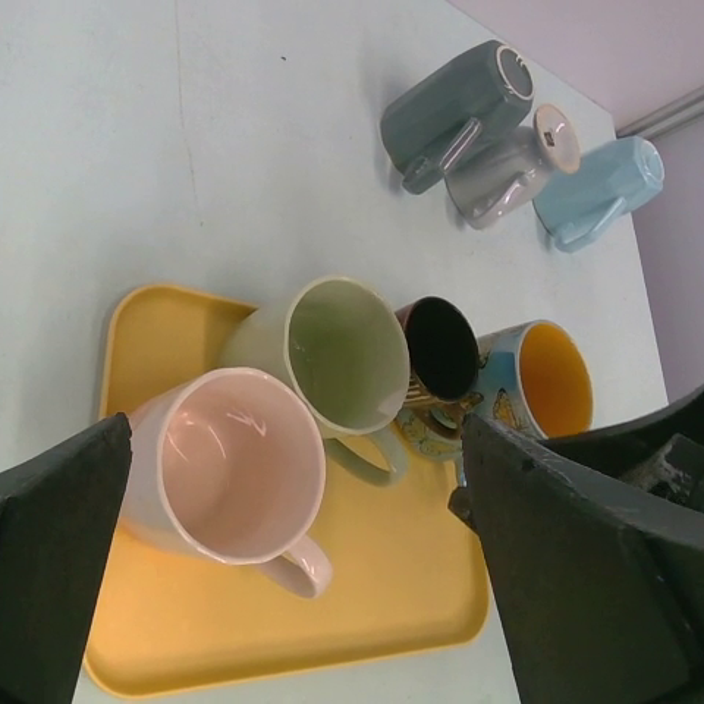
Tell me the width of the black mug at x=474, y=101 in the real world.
7.2 cm
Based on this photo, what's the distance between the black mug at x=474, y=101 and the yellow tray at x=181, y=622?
41.9 cm
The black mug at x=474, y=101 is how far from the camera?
44.3 cm
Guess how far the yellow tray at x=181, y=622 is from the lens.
30.9 cm
